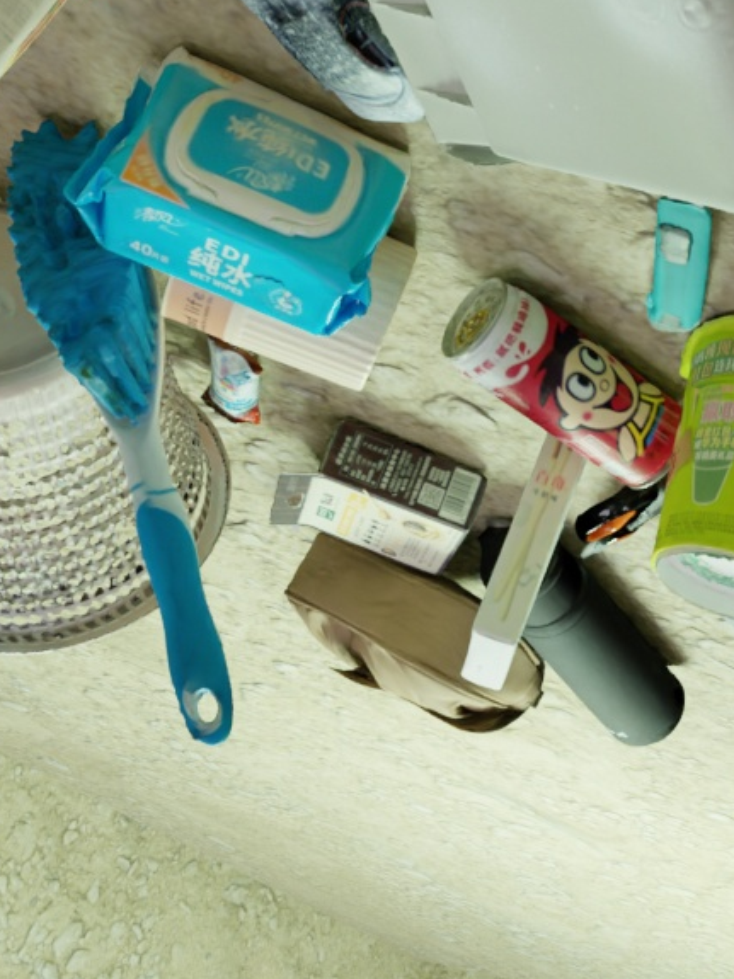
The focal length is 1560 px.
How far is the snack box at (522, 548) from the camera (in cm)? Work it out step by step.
Edges: (566, 445), (474, 684)
Actual span across the line of sight ≈ 14.3 cm
Span in the image = √((566 - 474)² + (684 - 445)²) = 256 px
Depth = focal length × actual span / span in the image = 1560 × 14.3 / 256 = 87.1 cm
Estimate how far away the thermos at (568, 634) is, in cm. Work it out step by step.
Edges: (490, 525), (668, 735)
Actual span across the line of sight ≈ 20.1 cm
Span in the image = √((668 - 490)² + (735 - 525)²) = 275 px
Depth = focal length × actual span / span in the image = 1560 × 20.1 / 275 = 114.0 cm
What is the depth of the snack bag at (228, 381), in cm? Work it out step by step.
Edges: (232, 345), (232, 422)
Actual span across the line of sight ≈ 4.8 cm
Span in the image = 422 - 345 = 77 px
Depth = focal length × actual span / span in the image = 1560 × 4.8 / 77 = 97.2 cm
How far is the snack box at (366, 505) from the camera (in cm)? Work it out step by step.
Edges: (279, 476), (467, 536)
Actual span across the line of sight ≈ 13.2 cm
Span in the image = √((467 - 279)² + (536 - 476)²) = 197 px
Depth = focal length × actual span / span in the image = 1560 × 13.2 / 197 = 104.5 cm
